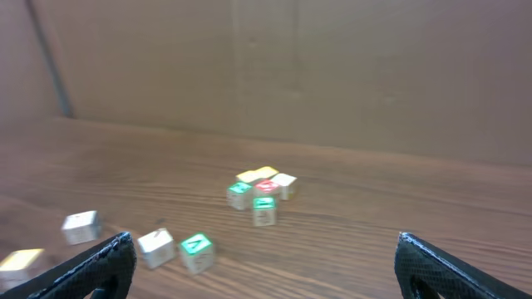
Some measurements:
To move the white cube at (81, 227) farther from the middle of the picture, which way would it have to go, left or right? left
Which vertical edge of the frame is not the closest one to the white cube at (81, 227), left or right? right
